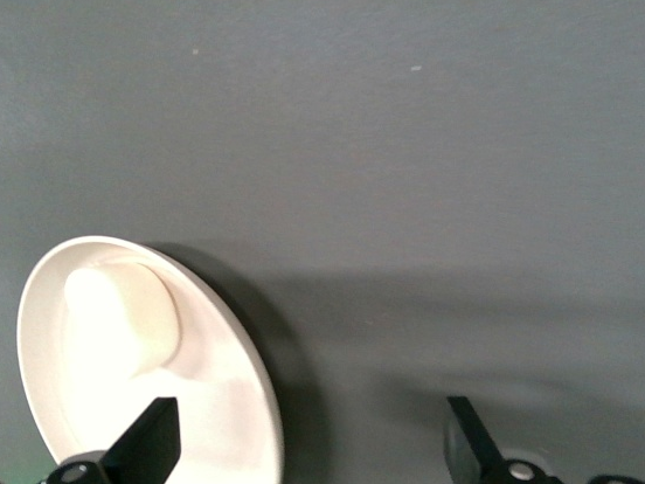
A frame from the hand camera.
The plate near x=224, y=438 is at a depth of 24.9cm.
Looking through the camera, pixel x=320, y=143 is about 20.0cm away.
The direct distance between the plate near x=224, y=438 and pixel x=0, y=410 works out to 24.2cm.
In the comparison between pixel x=374, y=212 and pixel x=366, y=478, the closer to the camera is pixel x=374, y=212.
By my estimate, pixel x=399, y=426 is 21.2cm from the camera.
Between pixel x=0, y=410 and the bun near x=118, y=315, the one closer to the camera is the bun near x=118, y=315.
By my estimate, pixel x=317, y=287 is 21.6cm from the camera.
Pixel x=148, y=88 is at a depth of 23.6cm.
